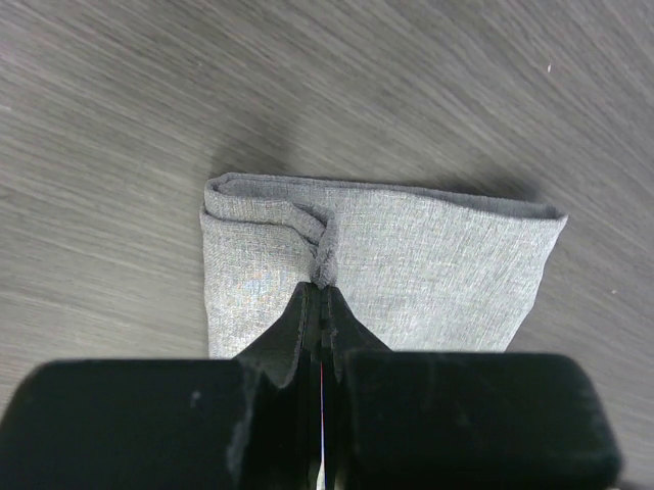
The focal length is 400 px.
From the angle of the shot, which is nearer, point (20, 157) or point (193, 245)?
point (20, 157)

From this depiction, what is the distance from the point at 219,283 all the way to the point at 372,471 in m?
0.169

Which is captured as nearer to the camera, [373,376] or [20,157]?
[373,376]

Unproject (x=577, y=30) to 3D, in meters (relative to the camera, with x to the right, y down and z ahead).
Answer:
(0.107, -0.093, 0.169)

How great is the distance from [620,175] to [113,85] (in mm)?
250

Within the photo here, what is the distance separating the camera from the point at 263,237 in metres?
0.177

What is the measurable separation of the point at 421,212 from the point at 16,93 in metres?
0.171

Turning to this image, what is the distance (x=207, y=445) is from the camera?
3.0 centimetres

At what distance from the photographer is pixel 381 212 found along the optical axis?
0.195 metres

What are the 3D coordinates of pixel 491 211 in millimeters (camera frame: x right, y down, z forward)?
(82, -18, 201)

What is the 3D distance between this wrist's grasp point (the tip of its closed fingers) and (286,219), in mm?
43

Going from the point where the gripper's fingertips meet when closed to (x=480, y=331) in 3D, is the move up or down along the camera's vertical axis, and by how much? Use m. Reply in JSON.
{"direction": "down", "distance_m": 0.033}

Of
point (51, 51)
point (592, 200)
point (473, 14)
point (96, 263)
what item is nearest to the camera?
point (51, 51)

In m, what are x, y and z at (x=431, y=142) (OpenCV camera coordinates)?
(0.048, -0.048, 0.185)

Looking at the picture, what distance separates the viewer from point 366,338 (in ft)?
0.310

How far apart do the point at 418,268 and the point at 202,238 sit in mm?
112

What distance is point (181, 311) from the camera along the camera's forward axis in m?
0.209

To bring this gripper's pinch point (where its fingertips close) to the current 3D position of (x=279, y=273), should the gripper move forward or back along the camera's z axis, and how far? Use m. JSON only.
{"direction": "forward", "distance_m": 0.036}

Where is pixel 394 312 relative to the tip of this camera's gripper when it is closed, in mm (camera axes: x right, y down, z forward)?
(42, 20, 82)

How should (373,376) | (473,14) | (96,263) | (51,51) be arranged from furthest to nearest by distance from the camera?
(96,263), (473,14), (51,51), (373,376)

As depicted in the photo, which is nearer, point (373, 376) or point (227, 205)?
point (373, 376)

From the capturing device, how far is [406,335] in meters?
0.242

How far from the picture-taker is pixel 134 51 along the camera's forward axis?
14.3 cm

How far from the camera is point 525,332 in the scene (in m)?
0.275

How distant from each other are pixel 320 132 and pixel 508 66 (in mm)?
86

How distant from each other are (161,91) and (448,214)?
0.453 feet

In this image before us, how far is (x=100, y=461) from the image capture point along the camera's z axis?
0.029 metres
